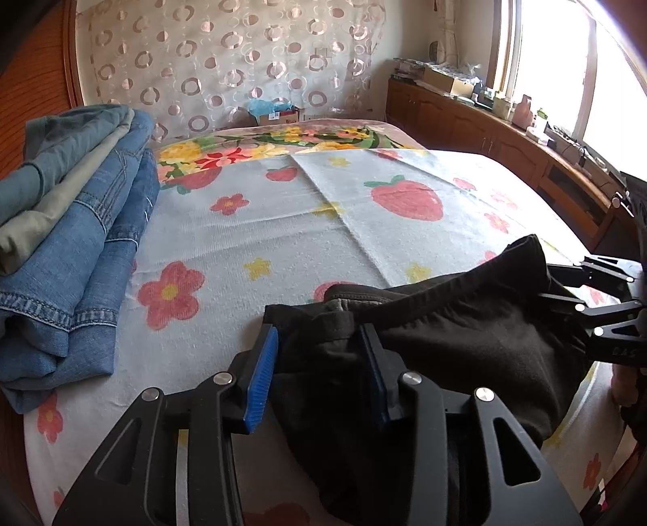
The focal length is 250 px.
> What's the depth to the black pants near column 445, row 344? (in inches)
4.8 inches
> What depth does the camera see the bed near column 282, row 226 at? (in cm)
20.7 centimetres
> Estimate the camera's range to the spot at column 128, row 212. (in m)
0.173 metres
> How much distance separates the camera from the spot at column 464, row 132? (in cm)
128.8 centimetres
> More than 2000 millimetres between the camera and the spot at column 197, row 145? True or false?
False
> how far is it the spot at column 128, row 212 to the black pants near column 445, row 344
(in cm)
26.3 centimetres
